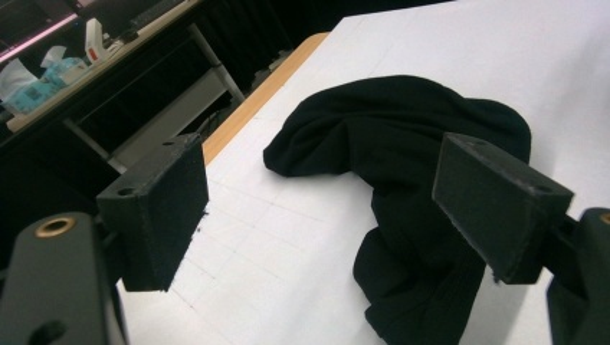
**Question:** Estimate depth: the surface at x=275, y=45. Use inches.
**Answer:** 86.2

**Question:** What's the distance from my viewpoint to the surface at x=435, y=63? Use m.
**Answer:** 0.371

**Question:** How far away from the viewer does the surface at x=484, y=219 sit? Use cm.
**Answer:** 8.2

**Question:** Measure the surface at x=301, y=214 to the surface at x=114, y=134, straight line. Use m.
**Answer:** 1.490

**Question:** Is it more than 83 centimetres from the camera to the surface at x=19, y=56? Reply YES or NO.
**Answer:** YES

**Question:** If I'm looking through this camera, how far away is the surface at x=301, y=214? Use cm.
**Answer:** 29.6

